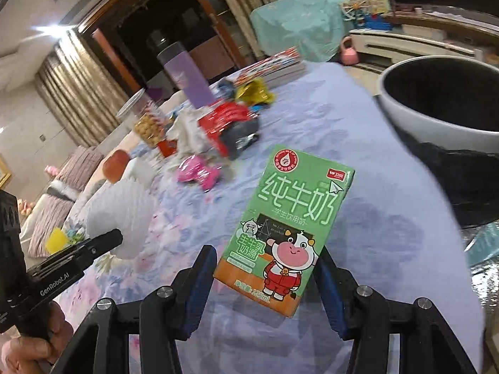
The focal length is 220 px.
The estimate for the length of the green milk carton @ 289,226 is 0.079 m.
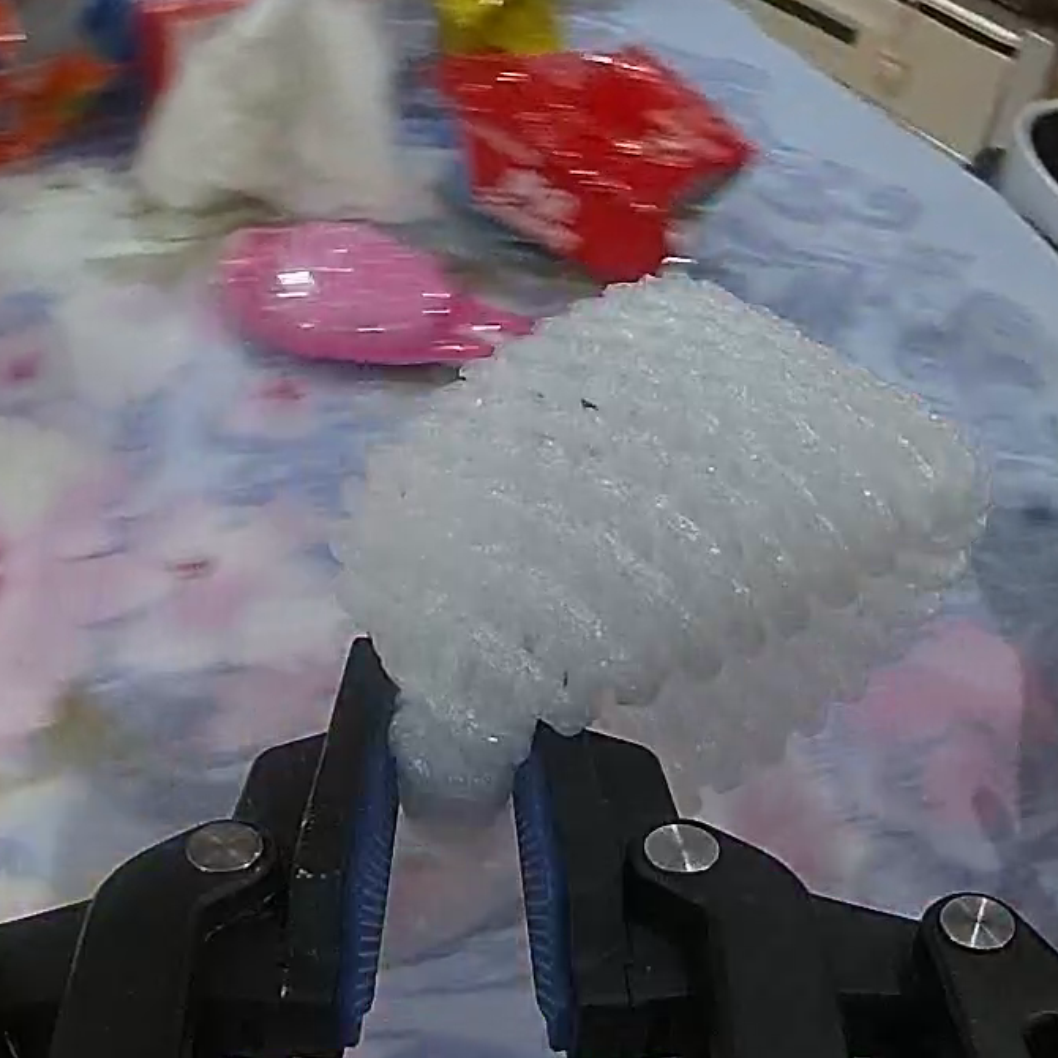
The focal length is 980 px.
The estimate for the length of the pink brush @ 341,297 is 0.068 m.
